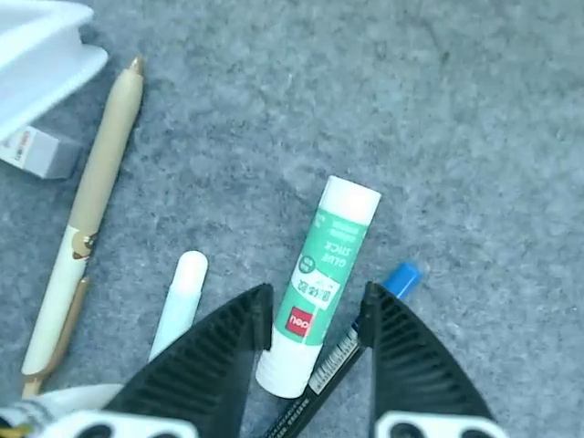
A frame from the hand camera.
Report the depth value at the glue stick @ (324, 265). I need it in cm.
14.3 centimeters.

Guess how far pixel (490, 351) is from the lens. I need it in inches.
6.3 inches.

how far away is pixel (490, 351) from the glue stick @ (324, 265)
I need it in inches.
3.0 inches.

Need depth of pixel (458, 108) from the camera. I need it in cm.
15.4 centimeters.

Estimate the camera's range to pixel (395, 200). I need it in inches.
6.2 inches.

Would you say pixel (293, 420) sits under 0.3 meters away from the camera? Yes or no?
Yes.

